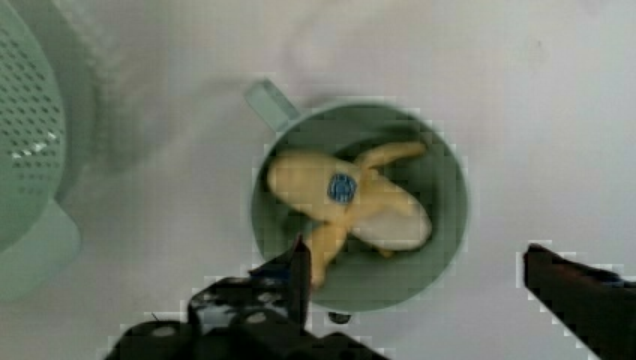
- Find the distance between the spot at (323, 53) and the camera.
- approx. 323 mm
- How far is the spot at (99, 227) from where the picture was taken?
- approx. 315 mm
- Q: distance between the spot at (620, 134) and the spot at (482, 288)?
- approx. 147 mm
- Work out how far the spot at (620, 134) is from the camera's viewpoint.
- approx. 326 mm
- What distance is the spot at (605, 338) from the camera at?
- approx. 128 mm
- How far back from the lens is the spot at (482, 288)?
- approx. 312 mm
